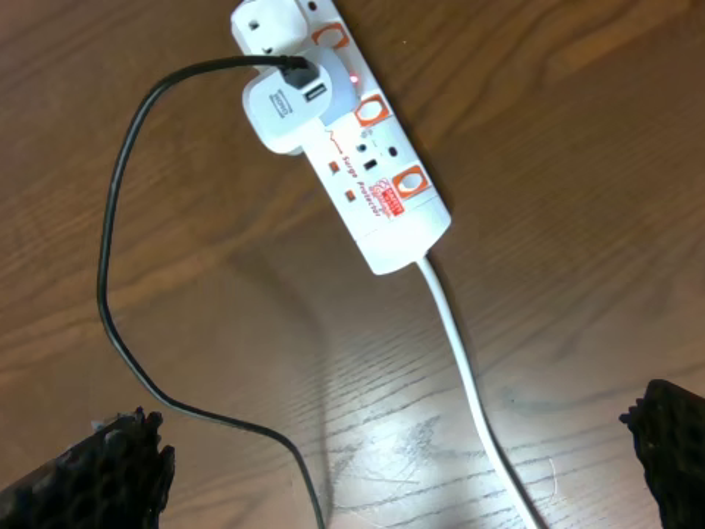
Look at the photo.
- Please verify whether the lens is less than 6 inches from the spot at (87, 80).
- No
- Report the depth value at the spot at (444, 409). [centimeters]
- 36.0 centimeters
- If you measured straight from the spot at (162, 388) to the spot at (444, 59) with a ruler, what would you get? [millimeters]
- 335 millimeters
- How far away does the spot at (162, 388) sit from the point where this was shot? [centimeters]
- 39.8 centimeters
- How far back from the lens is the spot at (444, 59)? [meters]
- 0.325 meters
